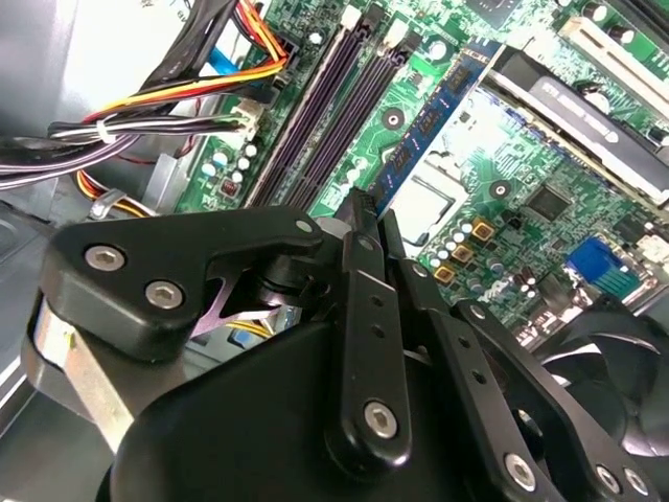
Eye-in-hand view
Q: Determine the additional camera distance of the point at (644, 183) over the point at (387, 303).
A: I'd say 0.06 metres.
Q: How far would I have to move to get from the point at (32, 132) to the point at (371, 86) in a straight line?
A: About 0.21 metres, straight-line.
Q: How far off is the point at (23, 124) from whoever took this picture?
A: The point at (23, 124) sits about 0.25 metres away.
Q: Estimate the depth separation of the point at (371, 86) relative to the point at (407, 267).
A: The point at (371, 86) is 0.07 metres farther back.
